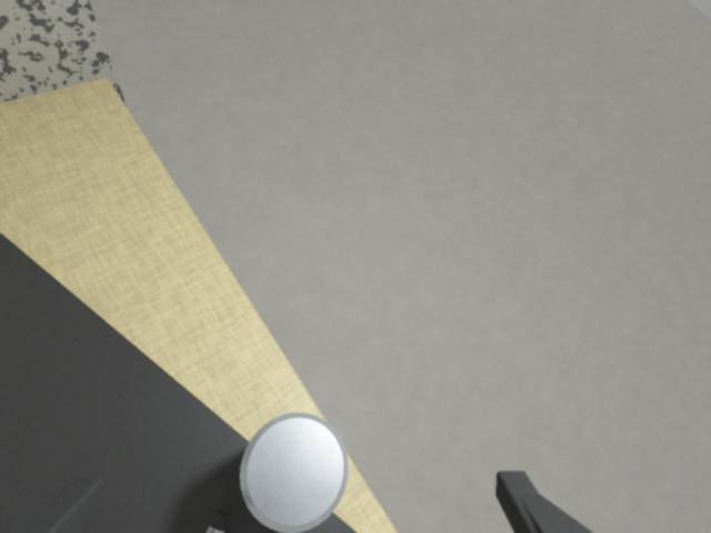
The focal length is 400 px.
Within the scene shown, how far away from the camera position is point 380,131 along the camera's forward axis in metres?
1.80

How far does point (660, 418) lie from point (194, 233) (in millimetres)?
1724

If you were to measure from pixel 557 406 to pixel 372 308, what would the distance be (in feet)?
2.35

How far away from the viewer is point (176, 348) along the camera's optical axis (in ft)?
1.23

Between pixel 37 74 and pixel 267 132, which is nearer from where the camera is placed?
pixel 37 74

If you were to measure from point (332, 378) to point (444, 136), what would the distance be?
49.12 inches

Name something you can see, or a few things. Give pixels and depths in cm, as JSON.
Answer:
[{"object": "can", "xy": [293, 472], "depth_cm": 24.1}]

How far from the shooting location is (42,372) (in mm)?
343

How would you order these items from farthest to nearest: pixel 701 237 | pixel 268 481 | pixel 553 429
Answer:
1. pixel 701 237
2. pixel 553 429
3. pixel 268 481

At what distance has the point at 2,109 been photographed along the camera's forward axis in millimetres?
453

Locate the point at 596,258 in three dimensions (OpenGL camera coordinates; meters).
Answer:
(1.040, 0.036, -1.729)

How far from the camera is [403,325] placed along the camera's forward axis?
4.564 feet

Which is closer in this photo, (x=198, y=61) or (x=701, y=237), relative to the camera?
(x=198, y=61)

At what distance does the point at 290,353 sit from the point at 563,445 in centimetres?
94.7

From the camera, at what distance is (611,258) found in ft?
5.74

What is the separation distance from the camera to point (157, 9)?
6.081 feet

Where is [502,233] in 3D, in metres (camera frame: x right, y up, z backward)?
(0.618, 0.138, -1.679)

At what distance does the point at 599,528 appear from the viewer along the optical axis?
1223mm
